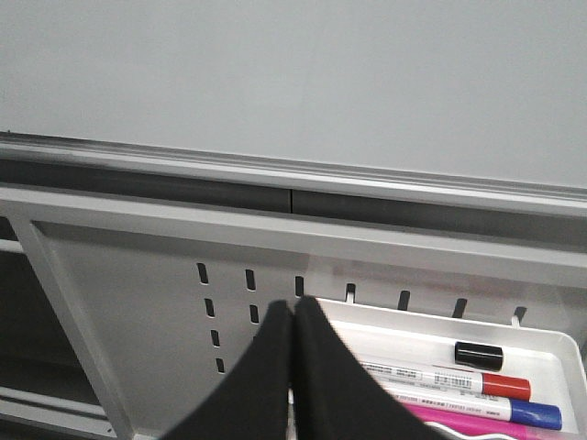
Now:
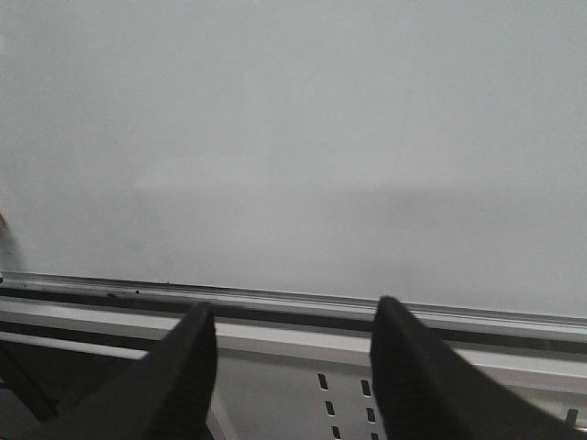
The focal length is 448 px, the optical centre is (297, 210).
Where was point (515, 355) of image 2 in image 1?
[411, 231]
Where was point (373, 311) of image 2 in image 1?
[262, 171]
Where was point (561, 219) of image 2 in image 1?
[480, 40]
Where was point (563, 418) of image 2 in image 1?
[451, 309]
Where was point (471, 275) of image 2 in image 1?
[375, 121]
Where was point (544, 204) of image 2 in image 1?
[464, 18]
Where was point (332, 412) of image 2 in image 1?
[212, 312]
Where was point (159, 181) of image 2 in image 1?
out of view
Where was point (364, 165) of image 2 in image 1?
out of view
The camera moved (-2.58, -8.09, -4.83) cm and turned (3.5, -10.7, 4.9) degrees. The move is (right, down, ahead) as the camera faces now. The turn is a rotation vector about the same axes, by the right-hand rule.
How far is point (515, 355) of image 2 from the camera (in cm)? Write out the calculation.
Same point in image 1: (411, 231)
Lens distortion: small
Without the rotation = (411, 231) rotated by (-3.5, 10.7, -4.9) degrees = (509, 247)
Parallax in y = 247 − 355 = -108 px
Pixels from centre = 247 − 210 = 37 px
Depth = (focal length × move down − pixels from centre × move ahead) / parallax = (448 × (-8.09) − 37 × (-4.83)) / (-108) = (-3624.32 − (-178.71)) / (-108) = -3445.61 / (-108) = 31.9 cm
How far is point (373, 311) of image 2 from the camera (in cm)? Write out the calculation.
Same point in image 1: (262, 171)
Lens distortion: small
Without the rotation = (262, 171) rotated by (-3.5, 10.7, -4.9) degrees = (344, 198)
Parallax in y = 198 − 311 = -113 px
Pixels from centre = 198 − 210 = -12 px
Depth = (focal length × move down − pixels from centre × move ahead) / parallax = (448 × (-8.09) − (-12) × (-4.83)) / (-113) = (-3624.32 − 57.96) / (-113) = -3682.28 / (-113) = 32.6 cm
